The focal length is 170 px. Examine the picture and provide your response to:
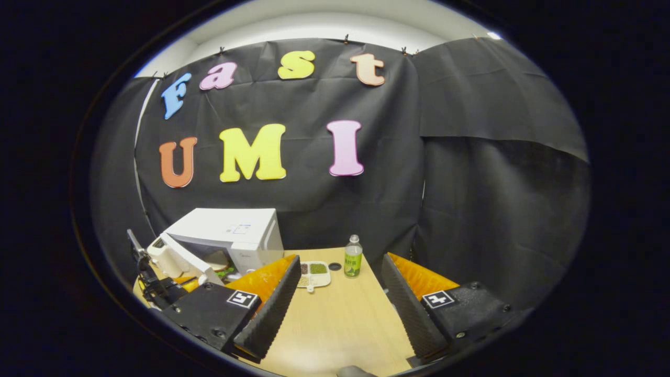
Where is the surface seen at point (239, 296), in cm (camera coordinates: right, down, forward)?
(-5.3, 6.4, 6.2)

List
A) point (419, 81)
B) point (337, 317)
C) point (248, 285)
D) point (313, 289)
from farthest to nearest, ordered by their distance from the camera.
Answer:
1. point (419, 81)
2. point (313, 289)
3. point (337, 317)
4. point (248, 285)

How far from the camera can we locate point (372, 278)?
1.861 feet

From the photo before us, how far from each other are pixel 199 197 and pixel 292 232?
602mm

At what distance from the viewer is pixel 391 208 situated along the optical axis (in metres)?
0.91

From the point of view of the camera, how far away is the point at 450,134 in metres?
0.62

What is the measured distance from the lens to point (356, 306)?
16.87 inches

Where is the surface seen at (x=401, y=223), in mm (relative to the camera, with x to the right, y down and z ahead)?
(390, 211, 936)

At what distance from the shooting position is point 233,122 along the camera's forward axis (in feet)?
2.23

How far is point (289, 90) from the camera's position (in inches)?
27.55

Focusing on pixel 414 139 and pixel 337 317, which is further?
pixel 414 139

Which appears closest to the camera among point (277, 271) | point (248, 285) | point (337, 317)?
point (248, 285)

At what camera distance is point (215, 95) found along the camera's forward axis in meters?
0.58

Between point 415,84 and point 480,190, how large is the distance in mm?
759

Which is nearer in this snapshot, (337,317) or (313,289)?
(337,317)

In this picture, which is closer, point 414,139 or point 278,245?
point 278,245

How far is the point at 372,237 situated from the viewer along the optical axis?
94.8cm

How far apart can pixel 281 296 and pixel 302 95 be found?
0.93 meters

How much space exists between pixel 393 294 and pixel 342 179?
773 millimetres

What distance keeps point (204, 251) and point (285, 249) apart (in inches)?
18.79

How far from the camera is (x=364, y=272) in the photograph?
60.8 centimetres

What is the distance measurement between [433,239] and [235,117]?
51.82 inches

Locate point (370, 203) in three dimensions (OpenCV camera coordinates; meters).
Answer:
(0.187, 0.068, 0.899)
